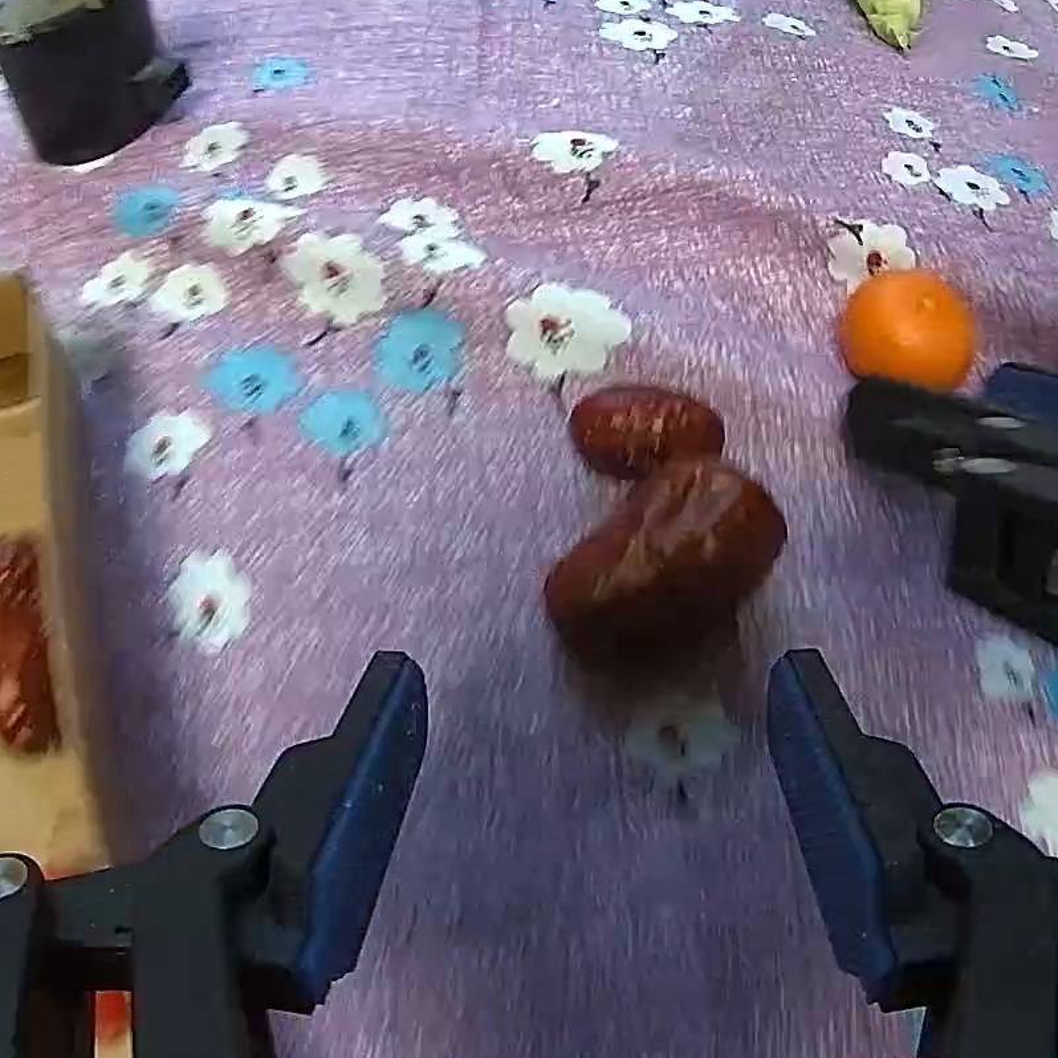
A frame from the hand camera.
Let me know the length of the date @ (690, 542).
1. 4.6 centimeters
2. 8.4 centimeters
1
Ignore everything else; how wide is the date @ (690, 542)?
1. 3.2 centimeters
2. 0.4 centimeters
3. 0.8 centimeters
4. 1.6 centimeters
1
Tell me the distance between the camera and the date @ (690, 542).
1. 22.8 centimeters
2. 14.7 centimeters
2
